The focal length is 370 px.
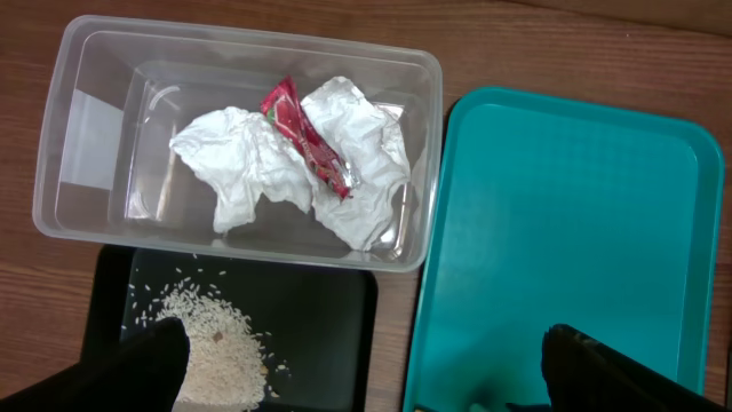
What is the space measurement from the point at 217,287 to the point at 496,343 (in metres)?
0.302

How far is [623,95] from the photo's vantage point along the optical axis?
1.381 ft

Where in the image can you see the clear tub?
(69, 171)

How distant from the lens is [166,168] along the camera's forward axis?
1.310 feet

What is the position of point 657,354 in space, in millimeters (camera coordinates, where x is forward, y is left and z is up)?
(397, -313, -158)

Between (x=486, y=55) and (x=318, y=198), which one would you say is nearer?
(x=318, y=198)

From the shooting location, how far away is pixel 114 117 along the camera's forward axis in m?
0.363

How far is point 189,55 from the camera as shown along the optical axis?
1.127 feet

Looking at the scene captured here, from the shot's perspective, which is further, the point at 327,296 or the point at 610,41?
the point at 610,41

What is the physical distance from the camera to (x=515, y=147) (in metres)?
0.412

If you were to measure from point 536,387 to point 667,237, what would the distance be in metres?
0.220

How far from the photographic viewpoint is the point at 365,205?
0.388 meters

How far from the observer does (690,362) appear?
390 mm

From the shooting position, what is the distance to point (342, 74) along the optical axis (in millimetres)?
354

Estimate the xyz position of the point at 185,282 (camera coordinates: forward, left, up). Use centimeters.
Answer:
(39.1, 19.2, -7.9)

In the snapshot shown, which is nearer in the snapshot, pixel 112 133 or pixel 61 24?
pixel 112 133

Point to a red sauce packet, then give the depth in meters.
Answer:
[307, 140], 0.361 meters

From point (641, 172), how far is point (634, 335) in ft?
0.590

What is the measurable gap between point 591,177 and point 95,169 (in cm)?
50.9
